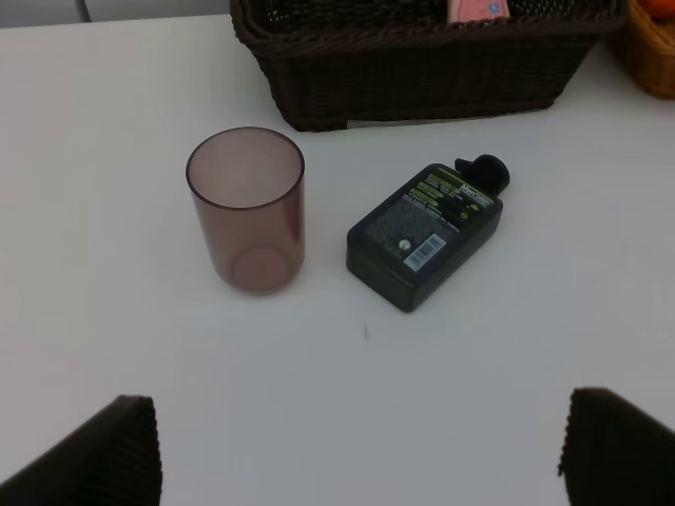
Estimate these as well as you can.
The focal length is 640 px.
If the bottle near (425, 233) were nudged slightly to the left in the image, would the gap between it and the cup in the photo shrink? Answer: Yes
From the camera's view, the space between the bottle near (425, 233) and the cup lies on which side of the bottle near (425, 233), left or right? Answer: Left
